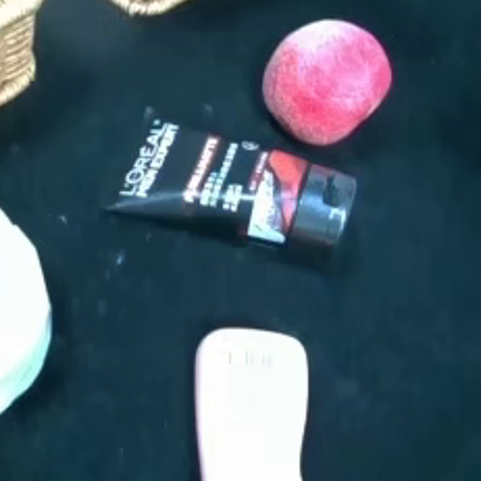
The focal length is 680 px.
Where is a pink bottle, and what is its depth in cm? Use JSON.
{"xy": [248, 444], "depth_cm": 29.9}
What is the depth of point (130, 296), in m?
0.345
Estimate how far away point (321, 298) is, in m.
0.374
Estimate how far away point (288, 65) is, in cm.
38.1
